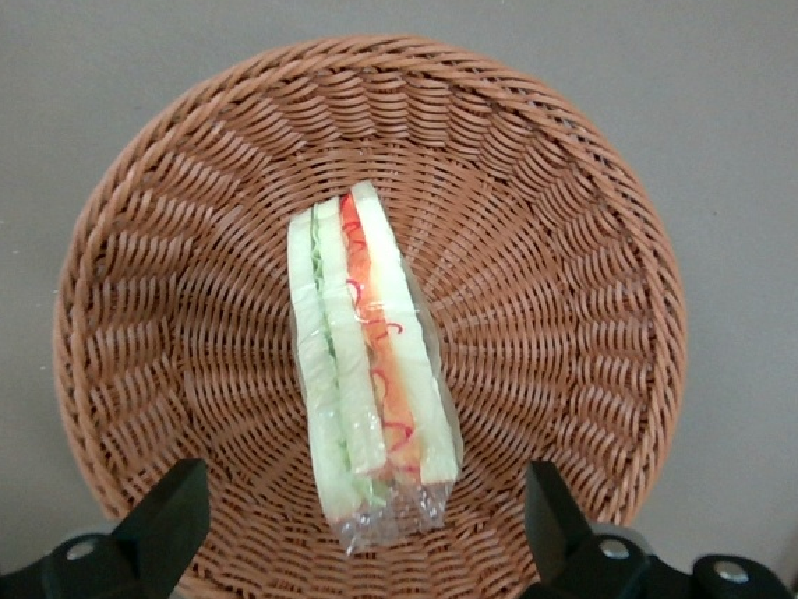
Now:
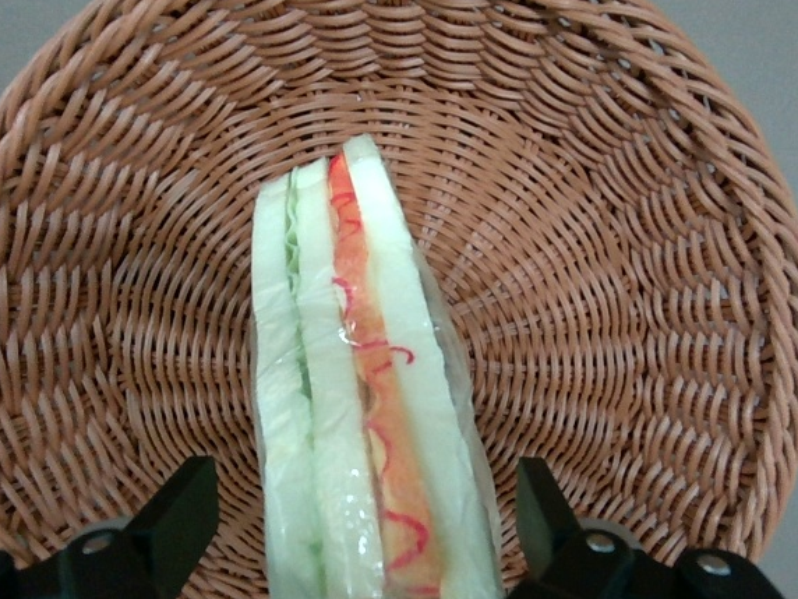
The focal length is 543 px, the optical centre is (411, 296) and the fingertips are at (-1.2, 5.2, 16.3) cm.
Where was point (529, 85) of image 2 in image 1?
[483, 144]
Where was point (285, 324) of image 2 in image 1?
[315, 311]
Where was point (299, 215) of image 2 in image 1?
[320, 238]
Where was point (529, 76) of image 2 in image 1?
[482, 138]
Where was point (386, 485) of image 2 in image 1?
[386, 406]
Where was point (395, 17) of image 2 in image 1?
[387, 100]
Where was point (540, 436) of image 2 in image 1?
[499, 402]
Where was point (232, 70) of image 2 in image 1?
[271, 135]
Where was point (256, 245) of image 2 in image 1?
[290, 258]
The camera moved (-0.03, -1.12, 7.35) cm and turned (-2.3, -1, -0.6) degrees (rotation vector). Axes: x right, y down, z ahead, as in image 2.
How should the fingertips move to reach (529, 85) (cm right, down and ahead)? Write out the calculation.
Match in image 1: (483, 144)
Lens distortion: small
Corrected for the turn = (483, 144) rotated by (2.3, 1, 0.6) degrees = (495, 121)
Parallax in y = 121 - 85 = 36 px
Pixels from centre = 121 - 296 = -175 px
Depth = (focal length * move down - pixels from centre * move ahead) / parallax = (543 * (-1.12) - (-175) * 7.35) / 36 = (-608.16 - (-1286.25)) / 36 = 678.09 / 36 = 18.8 cm
Right of the camera = (x - centre x) * depth / focal length = (529 - 411) * 18.8 / 543 = 4.1 cm
Down from the camera = (y - centre y) * depth / focal length = (85 - 296) * 18.8 / 543 = -7.3 cm
Offset = (right, down, depth) - fingertips = (4.1, -7.3, 18.8) - (-1.2, 5.2, 16.3) = (5.3, -12.5, 2.5) cm
Between the fingers? no
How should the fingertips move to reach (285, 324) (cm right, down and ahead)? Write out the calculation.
Match in image 1: (315, 311)
Lens distortion: small
Corrected for the turn = (315, 311) rotated by (2.3, 1, 0.6) degrees = (325, 288)
Parallax in x = 325 - 285 = 40 px
Pixels from centre = 325 - 411 = -86 px
Depth = (focal length * move right - pixels from centre * move ahead) / parallax = (543 * (-0.03) - (-86) * 7.35) / 40 = (-16.29 - (-632.1)) / 40 = 615.81 / 40 = 15.4 cm
Right of the camera = (x - centre x) * depth / focal length = (285 - 411) * 15.4 / 543 = -3.6 cm
Down from the camera = (y - centre y) * depth / focal length = (324 - 296) * 15.4 / 543 = 0.8 cm
Offset = (right, down, depth) - fingertips = (-3.6, 0.8, 15.4) - (-1.2, 5.2, 16.3) = (-2.4, -4.4, -0.9) cm
Between the fingers? no
